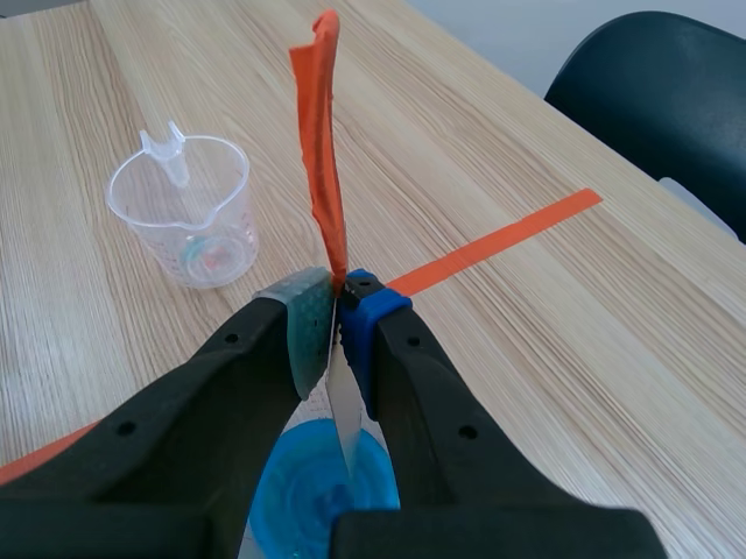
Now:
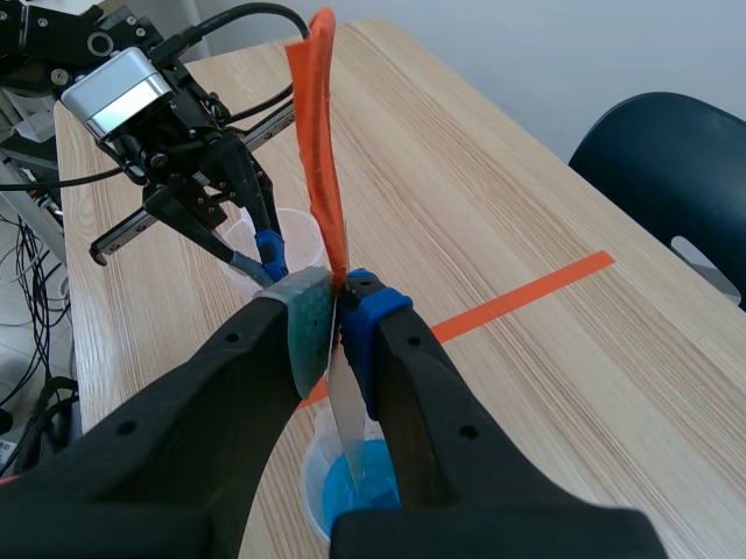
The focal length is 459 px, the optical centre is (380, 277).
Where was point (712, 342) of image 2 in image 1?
[720, 286]
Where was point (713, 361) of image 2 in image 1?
[723, 307]
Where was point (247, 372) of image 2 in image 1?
on the gripper
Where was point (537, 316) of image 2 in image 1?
[518, 263]
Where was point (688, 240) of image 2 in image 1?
[677, 181]
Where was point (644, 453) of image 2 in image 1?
[653, 418]
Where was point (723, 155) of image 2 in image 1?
[718, 78]
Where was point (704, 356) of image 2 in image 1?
[712, 302]
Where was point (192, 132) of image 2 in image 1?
out of view
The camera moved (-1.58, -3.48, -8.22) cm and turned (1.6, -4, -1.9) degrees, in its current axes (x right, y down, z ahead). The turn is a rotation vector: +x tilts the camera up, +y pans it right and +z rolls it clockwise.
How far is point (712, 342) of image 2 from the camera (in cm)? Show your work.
In image 1: (720, 286)
Lens distortion: small
Without the rotation = (720, 286) rotated by (-1.6, 4, 1.9) degrees = (772, 312)
Parallax in x = 772 − 712 = 60 px
Pixels from centre = 772 − 380 = 392 px
Depth = (focal length × move right − pixels from centre × move ahead) ÷ parallax = (459 × (-1.58) − 392 × (-8.22)) ÷ 60 = (-725.22 − (-3222.24)) ÷ 60 = 2497.02 ÷ 60 = 41.6 cm
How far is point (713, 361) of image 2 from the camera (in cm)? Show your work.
In image 1: (723, 307)
Lens distortion: small
Without the rotation = (723, 307) rotated by (-1.6, 4, 1.9) degrees = (775, 335)
Parallax in x = 775 − 713 = 62 px
Pixels from centre = 775 − 380 = 395 px
Depth = (focal length × move right − pixels from centre × move ahead) ÷ parallax = (459 × (-1.58) − 395 × (-8.22)) ÷ 62 = (-725.22 − (-3246.9)) ÷ 62 = 2521.68 ÷ 62 = 40.7 cm
